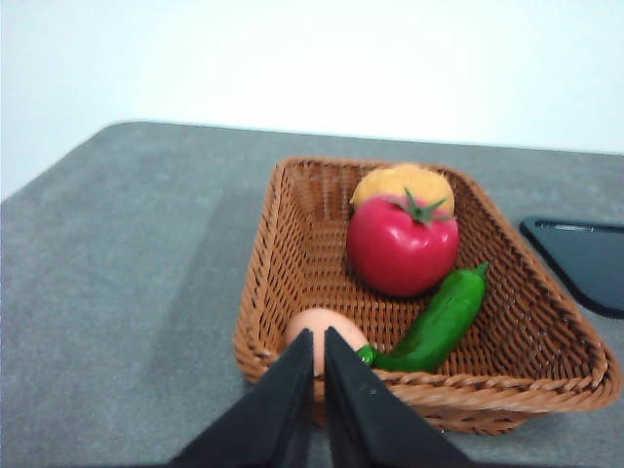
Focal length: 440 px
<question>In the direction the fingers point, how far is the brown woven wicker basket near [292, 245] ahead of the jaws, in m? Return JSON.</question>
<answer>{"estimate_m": 0.223}</answer>
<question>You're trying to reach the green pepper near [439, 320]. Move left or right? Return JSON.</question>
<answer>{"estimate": "right"}</answer>
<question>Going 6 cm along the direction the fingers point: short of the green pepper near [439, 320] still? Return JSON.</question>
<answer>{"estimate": true}</answer>
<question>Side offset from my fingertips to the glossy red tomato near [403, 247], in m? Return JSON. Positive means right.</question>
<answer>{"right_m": 0.058}</answer>
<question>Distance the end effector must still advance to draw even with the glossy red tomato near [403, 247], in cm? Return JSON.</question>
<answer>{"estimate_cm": 18.2}</answer>
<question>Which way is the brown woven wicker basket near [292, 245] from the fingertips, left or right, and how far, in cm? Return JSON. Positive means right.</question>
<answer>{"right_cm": -2.3}</answer>
